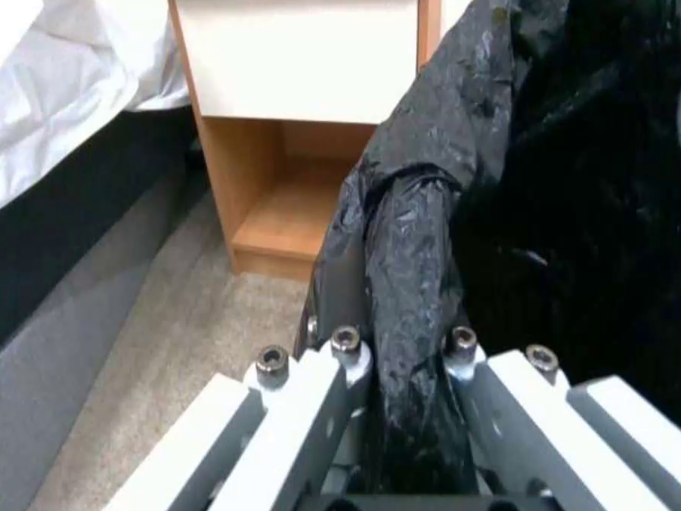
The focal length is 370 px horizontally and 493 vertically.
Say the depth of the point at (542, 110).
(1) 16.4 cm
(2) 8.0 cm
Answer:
(1) 16.4 cm
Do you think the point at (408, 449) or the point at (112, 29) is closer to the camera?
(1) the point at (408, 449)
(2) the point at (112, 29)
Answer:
(1) the point at (408, 449)
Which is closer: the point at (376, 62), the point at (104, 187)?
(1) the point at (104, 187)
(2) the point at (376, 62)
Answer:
(2) the point at (376, 62)
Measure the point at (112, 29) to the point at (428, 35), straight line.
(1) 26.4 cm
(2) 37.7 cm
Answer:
(2) 37.7 cm
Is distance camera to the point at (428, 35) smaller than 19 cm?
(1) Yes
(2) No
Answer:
(2) No
